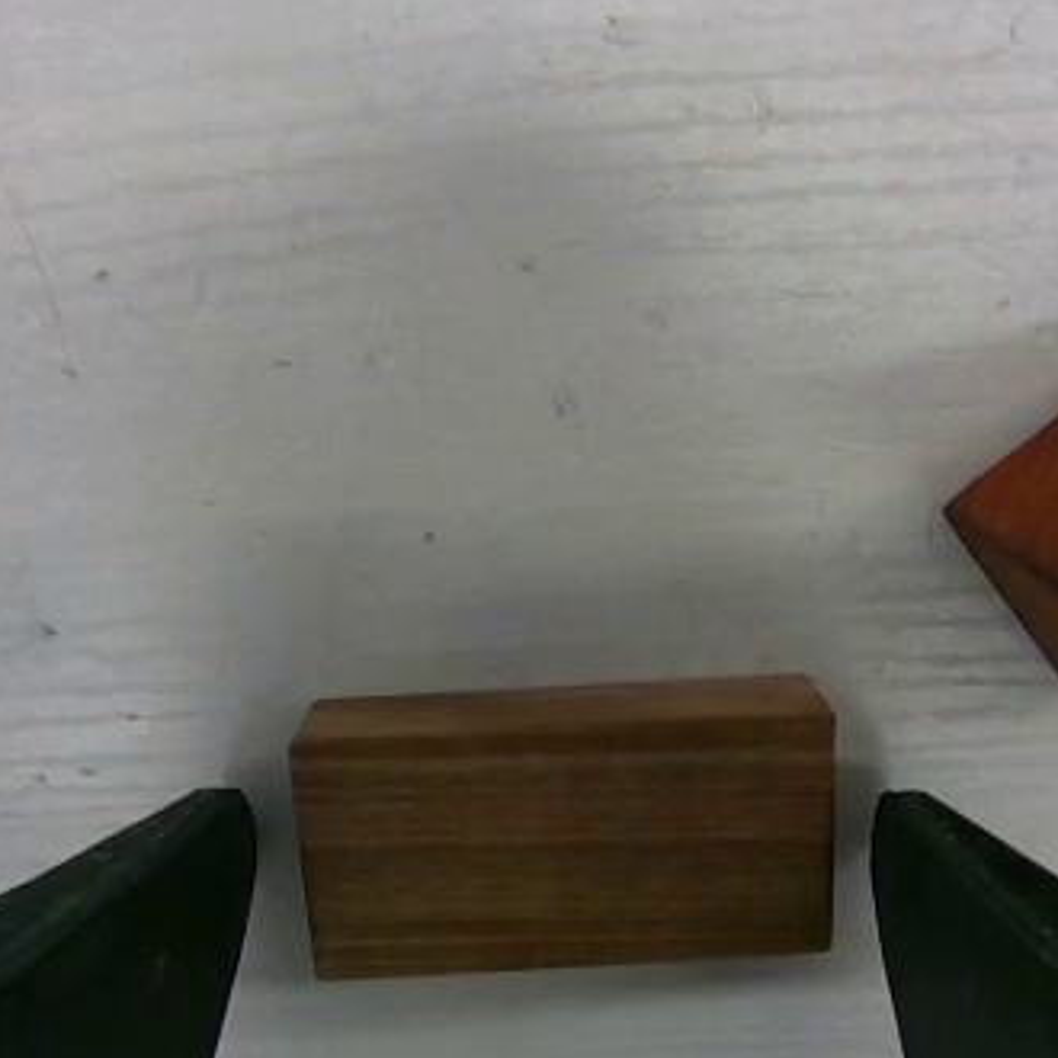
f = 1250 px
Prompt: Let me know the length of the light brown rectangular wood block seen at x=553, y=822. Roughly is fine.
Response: Around 2 in.

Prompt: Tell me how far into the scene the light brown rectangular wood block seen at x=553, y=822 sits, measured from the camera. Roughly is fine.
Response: Around 5 in.

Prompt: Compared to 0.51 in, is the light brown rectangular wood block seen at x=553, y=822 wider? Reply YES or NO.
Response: YES.

